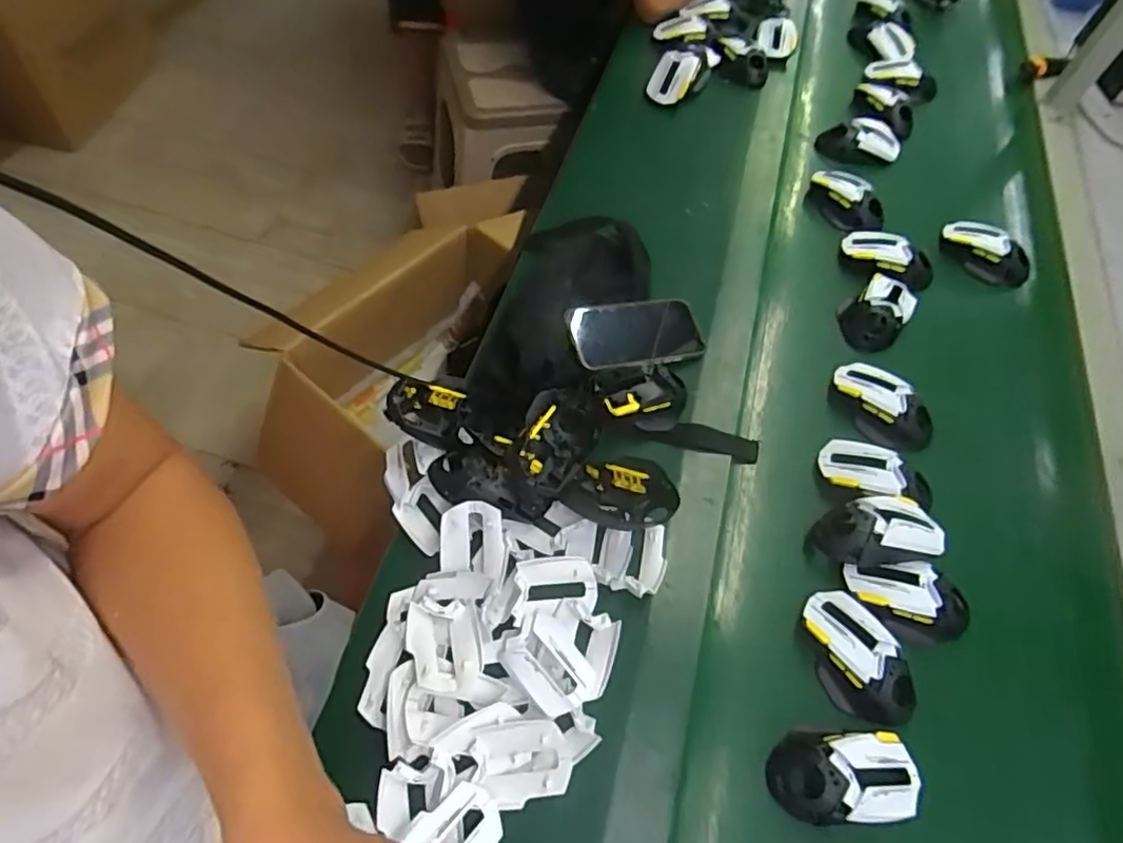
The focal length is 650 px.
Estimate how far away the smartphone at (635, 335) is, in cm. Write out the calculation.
Opposite edges: (570, 340), (698, 328)
Actual span across the view ≈ 14.5 cm
Span in pixels = sqrt((698 - 570)^2 + (340 - 328)^2) = 129 px
Depth = focal length * actual span / span in pixels = 650 * 14.5 / 129 = 73.1 cm
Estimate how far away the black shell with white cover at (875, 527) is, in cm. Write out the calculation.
Opposite edges: (804, 546), (945, 532)
Actual span across the view ≈ 13.8 cm
Span in pixels = sqrt((945 - 804)^2 + (546 - 532)^2) = 142 px
Depth = focal length * actual span / span in pixels = 650 * 13.8 / 142 = 63.2 cm
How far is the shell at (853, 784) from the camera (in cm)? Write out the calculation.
Opposite edges: (765, 780), (921, 780)
Actual span across the view ≈ 12.8 cm
Span in pixels = 921 - 765 = 156 px
Depth = focal length * actual span / span in pixels = 650 * 12.8 / 156 = 53.3 cm
